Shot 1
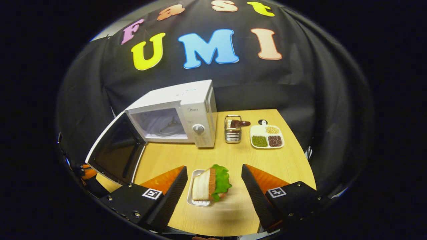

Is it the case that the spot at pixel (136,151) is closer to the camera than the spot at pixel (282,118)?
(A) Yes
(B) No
A
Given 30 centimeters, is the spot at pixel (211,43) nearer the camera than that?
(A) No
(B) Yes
A
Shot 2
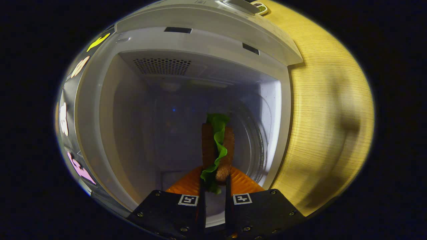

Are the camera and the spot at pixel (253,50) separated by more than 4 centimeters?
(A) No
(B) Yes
B
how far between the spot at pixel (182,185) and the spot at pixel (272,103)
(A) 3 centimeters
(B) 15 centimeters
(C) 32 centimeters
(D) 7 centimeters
B
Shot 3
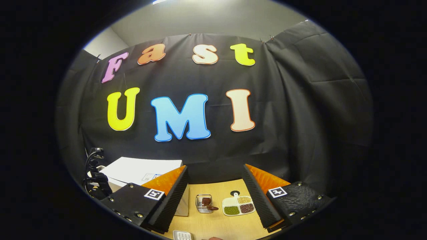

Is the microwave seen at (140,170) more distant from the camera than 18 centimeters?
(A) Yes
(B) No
A
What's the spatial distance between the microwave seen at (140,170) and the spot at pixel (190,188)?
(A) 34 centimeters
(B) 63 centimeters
A
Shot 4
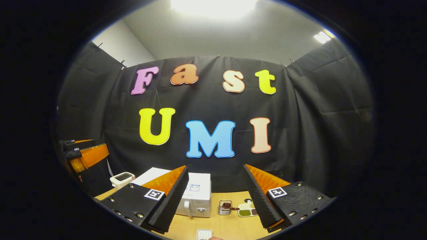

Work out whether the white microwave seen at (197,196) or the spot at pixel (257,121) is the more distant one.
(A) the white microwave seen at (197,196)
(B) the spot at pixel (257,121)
B
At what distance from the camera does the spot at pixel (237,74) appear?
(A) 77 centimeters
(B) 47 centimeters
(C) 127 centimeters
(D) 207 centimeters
A
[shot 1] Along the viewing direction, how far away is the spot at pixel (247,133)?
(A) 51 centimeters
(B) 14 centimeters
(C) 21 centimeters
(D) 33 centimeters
A
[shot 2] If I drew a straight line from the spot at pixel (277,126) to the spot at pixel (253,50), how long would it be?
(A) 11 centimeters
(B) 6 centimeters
A
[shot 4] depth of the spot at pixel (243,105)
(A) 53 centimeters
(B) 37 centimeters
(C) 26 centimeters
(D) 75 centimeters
D
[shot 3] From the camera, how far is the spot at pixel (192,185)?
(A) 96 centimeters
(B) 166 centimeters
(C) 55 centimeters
C
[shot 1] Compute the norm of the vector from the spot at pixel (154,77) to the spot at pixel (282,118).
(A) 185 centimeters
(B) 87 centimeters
B
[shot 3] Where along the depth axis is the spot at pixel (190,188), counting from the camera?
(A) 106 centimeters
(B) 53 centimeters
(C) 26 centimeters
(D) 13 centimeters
B
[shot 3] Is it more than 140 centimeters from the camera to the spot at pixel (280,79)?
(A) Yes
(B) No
B
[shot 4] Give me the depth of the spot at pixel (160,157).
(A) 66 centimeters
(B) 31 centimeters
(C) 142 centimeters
A
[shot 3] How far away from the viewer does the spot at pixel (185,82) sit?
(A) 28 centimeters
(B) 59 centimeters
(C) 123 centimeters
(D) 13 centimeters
B
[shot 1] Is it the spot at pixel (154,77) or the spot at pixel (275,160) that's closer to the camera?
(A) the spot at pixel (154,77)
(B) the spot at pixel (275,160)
B
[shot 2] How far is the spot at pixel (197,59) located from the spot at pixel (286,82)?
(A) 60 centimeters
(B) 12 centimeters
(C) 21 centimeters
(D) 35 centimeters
B
